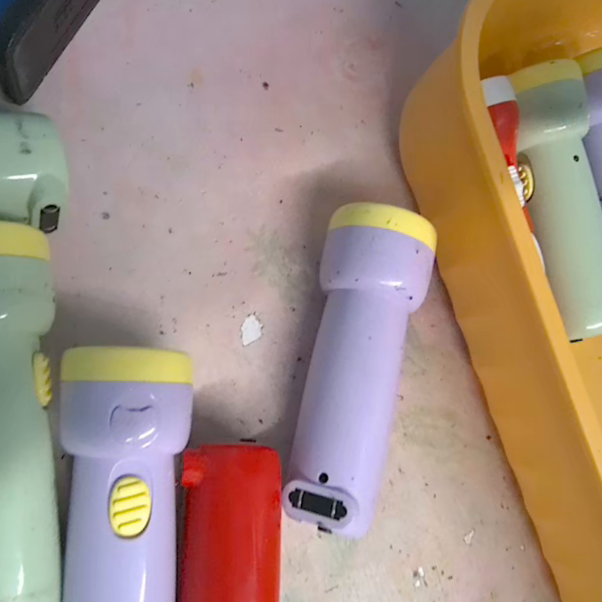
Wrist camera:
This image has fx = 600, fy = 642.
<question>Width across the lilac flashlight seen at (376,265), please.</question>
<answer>3.4 centimeters</answer>
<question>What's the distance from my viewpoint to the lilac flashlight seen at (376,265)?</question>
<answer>23.1 centimeters</answer>
